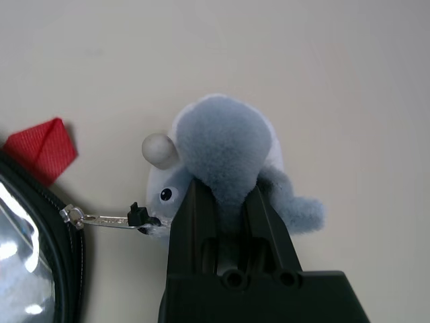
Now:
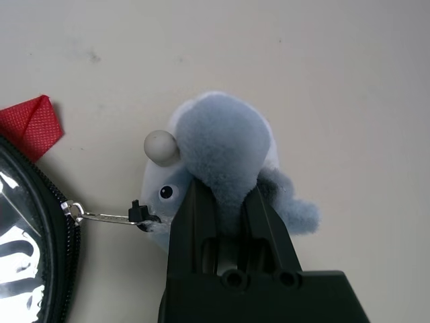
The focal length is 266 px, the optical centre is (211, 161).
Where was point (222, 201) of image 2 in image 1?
moved
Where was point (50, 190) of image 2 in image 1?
moved
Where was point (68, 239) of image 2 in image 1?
moved
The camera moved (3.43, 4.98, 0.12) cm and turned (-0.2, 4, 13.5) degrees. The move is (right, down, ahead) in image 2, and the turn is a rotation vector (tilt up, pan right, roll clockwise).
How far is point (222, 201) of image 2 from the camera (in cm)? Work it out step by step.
Match in image 1: it moved, so can't triangulate
Depth: about 11.1 cm
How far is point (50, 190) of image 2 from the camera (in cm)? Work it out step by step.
Match in image 1: it moved, so can't triangulate
Depth: about 13.8 cm
